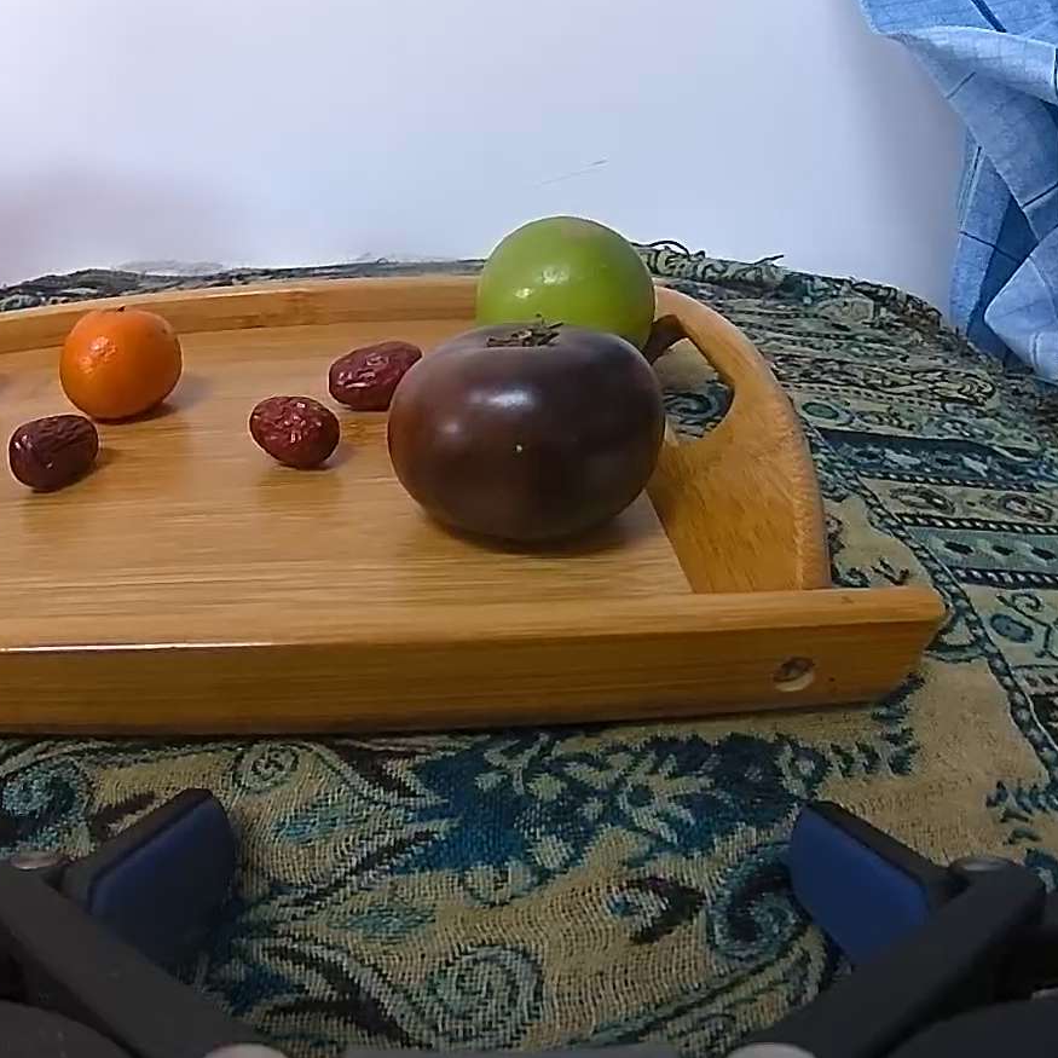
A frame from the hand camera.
Treating the image as a 2D array with row 0 at the bottom, is the green fruit near <572, 272> in a lower-numbered row than the dark purple fruit near <519, 431>?
no
In an unaltered print of this photo, which half, right or left, should you tell a friend to check for the part of the wooden tray near <196, 589>?
left
